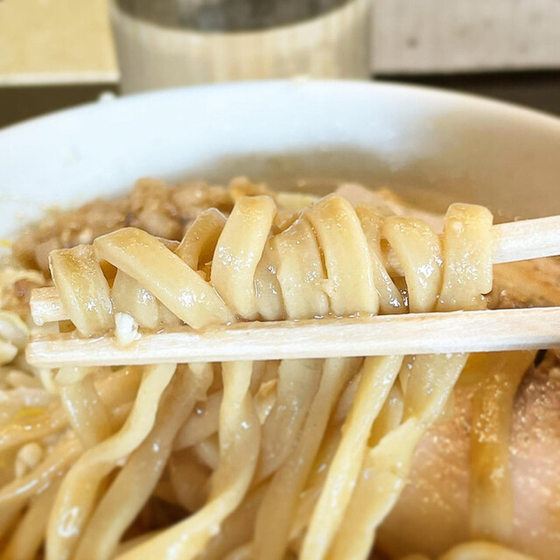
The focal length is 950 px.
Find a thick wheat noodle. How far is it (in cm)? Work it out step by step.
Pixel: (493, 444)
Opposite edges: (486, 537), (500, 353)
Apparent size = sqrt((500 - 486)^2 + (537 - 353)^2) = 185 px
True size ≈ 3.1 cm
Distance = focal length * true size / apparent size = 950 * 3.1 / 185 = 15.9 cm
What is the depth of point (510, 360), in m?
0.162
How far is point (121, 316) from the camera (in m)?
0.150
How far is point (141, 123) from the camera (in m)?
0.211
